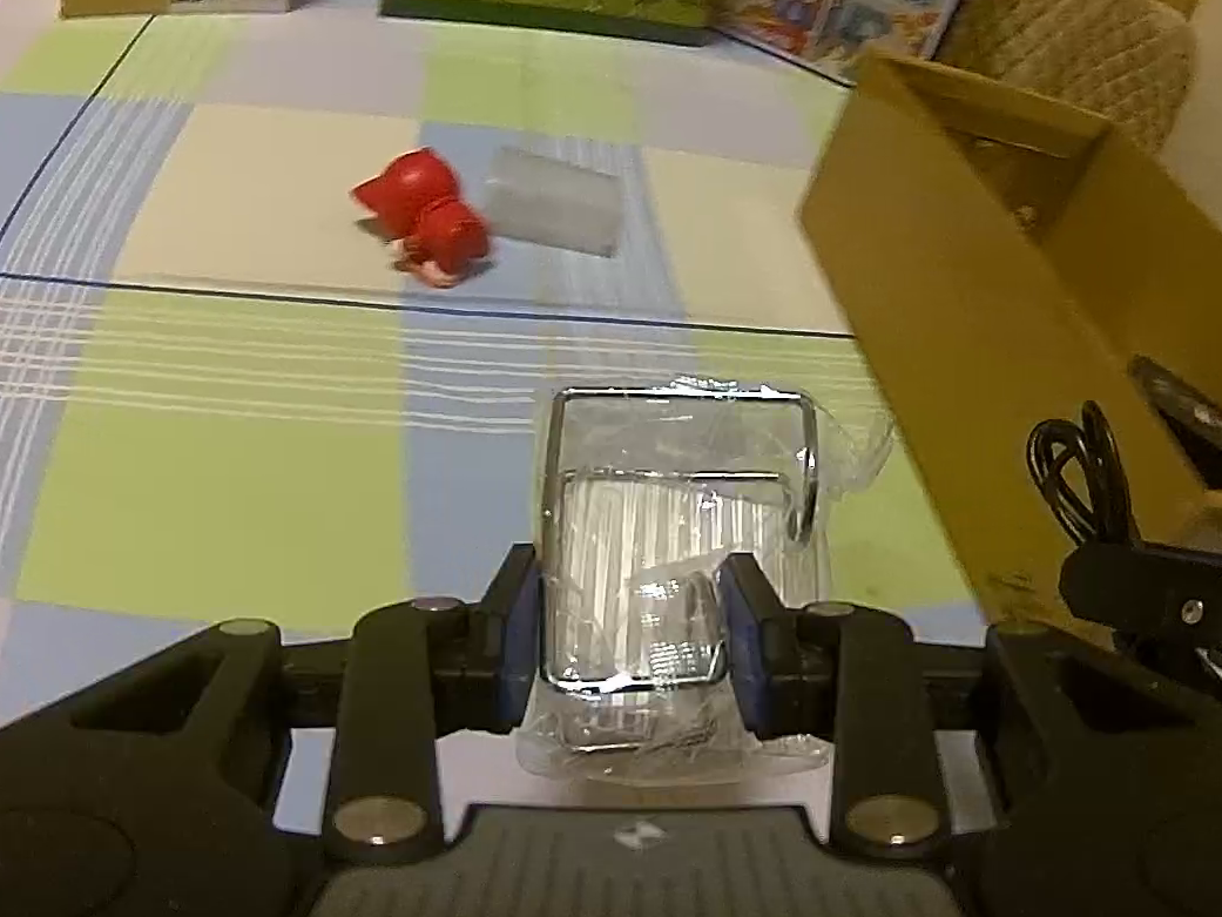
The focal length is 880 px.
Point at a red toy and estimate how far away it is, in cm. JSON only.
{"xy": [422, 207], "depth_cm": 41.7}
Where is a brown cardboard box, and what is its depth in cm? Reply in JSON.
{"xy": [996, 238], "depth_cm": 36.0}
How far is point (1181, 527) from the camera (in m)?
0.26
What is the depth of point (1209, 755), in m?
0.06
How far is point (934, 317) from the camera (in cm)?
40.5
